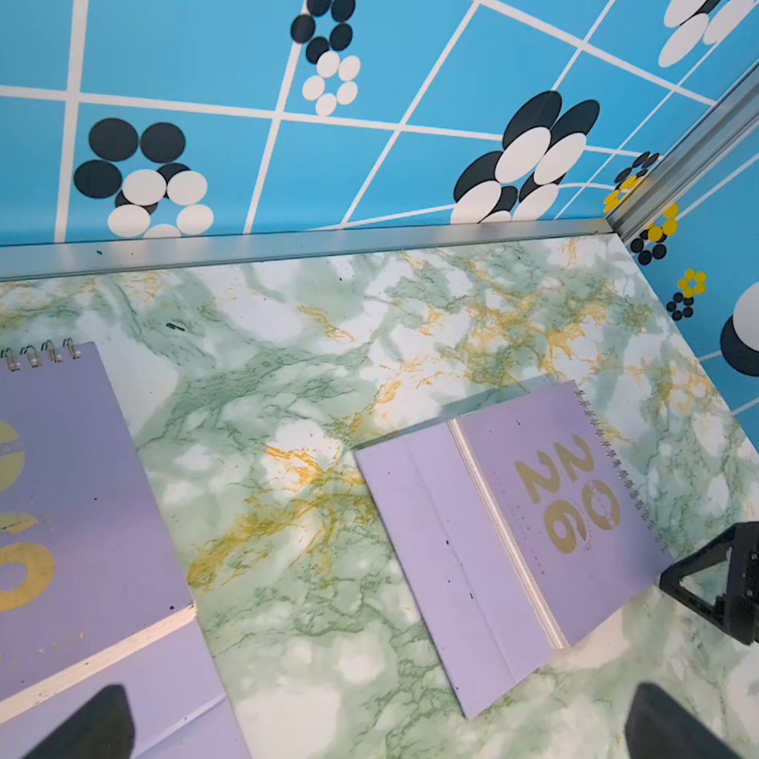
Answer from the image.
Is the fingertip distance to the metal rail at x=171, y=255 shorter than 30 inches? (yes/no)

Yes.

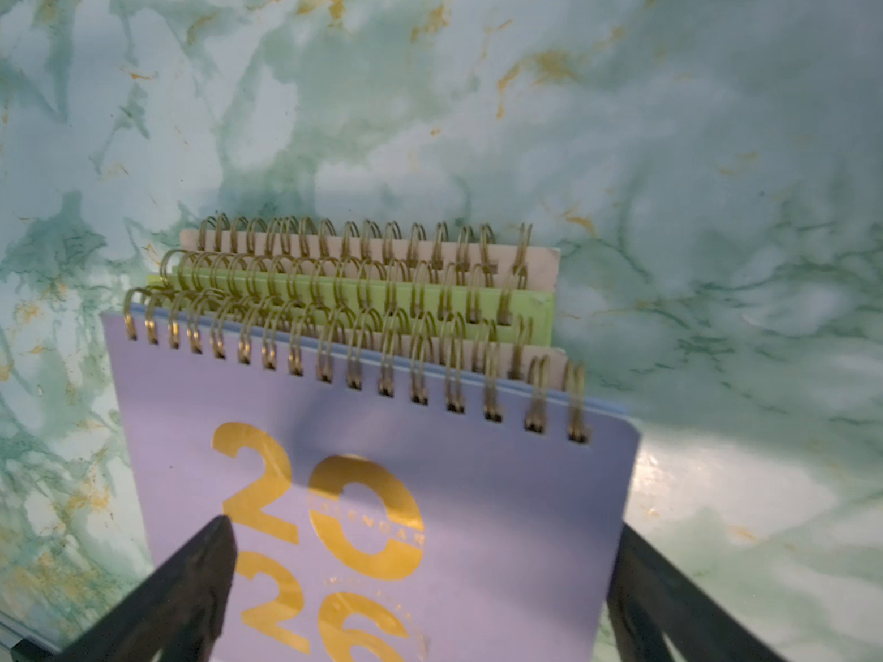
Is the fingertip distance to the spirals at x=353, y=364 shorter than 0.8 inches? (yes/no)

No.

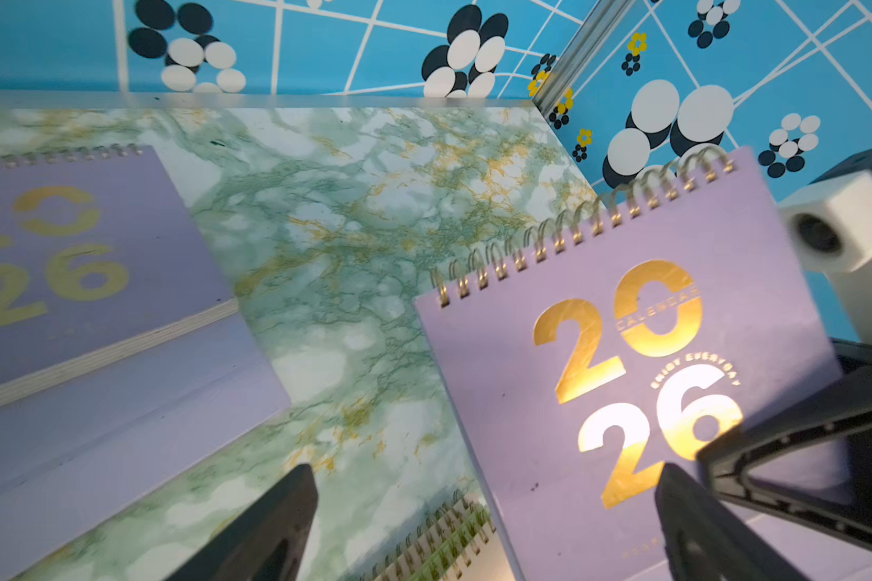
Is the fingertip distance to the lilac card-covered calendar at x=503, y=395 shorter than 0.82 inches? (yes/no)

No.

